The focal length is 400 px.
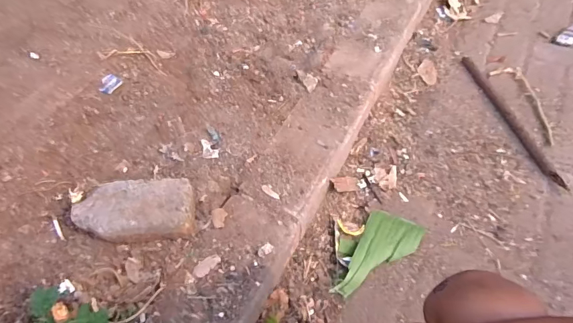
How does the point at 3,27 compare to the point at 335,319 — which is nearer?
the point at 335,319

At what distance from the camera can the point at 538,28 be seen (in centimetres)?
132.0

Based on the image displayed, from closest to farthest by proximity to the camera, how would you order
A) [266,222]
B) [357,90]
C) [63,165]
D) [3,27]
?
[266,222]
[63,165]
[357,90]
[3,27]

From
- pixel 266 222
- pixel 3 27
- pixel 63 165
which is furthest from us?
pixel 3 27

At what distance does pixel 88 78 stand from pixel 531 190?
3.591ft

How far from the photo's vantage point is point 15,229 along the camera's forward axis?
73.5 centimetres

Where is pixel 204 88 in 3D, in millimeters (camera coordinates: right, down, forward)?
(-200, -179, 980)

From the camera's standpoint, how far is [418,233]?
86.2 centimetres

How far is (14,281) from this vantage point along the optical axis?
27.11 inches

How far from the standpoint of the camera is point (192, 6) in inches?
46.12

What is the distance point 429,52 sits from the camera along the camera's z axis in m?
1.202

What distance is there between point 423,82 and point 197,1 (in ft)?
2.288

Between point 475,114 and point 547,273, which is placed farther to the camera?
point 475,114

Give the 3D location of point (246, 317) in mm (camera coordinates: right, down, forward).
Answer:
(-68, 260, 671)

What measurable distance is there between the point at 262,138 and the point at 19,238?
0.492m

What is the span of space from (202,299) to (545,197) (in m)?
0.781

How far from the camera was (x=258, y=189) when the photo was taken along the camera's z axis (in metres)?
0.799

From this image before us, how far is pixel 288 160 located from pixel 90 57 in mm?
607

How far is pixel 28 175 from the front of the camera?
0.830 metres

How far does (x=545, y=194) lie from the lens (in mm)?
915

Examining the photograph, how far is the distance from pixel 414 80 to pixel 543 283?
1.988 feet

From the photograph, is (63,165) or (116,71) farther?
(116,71)

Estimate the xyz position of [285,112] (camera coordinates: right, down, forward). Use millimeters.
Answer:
(-2, -114, 929)
